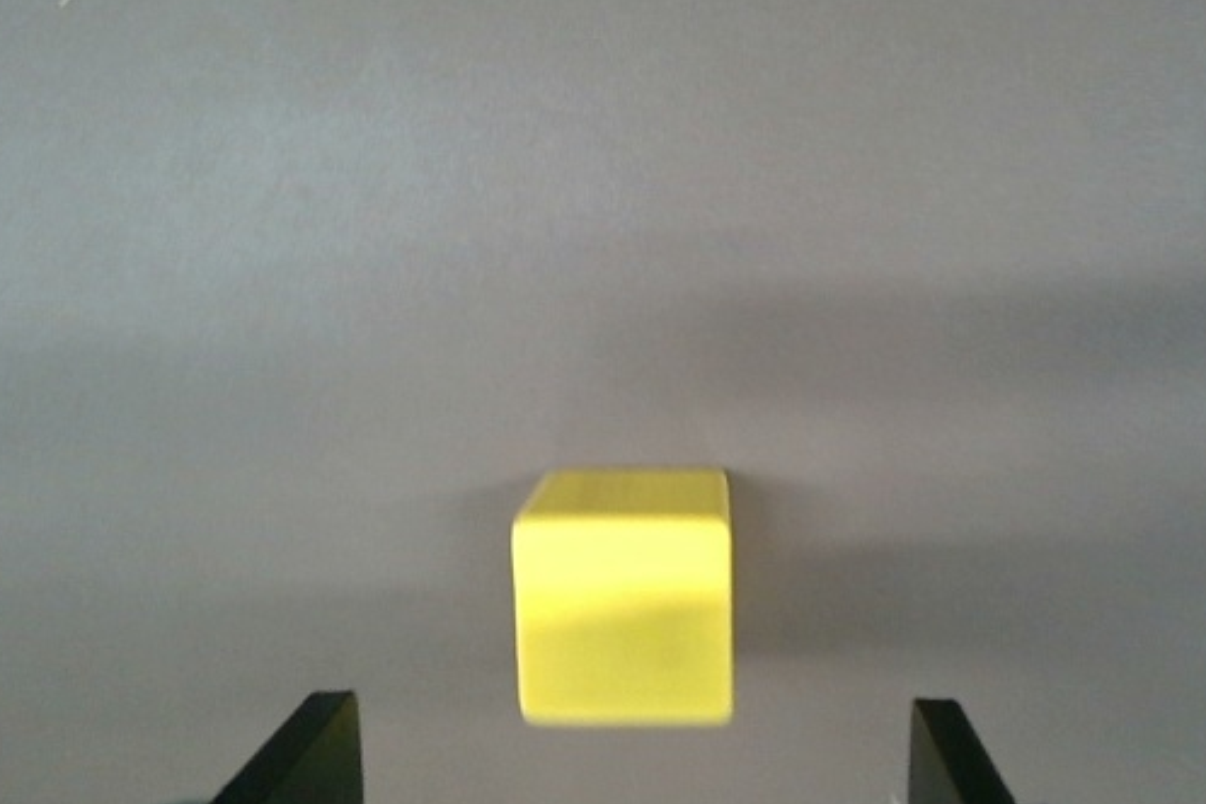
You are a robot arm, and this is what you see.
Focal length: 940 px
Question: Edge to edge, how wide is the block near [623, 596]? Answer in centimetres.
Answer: 4.9

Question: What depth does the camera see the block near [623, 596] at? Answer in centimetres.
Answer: 21.3

